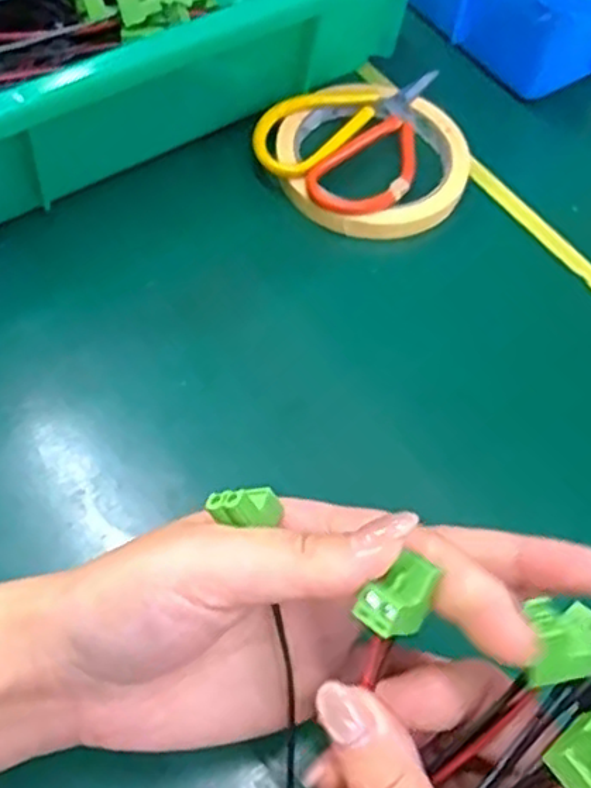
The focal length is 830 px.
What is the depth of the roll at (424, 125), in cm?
41.1
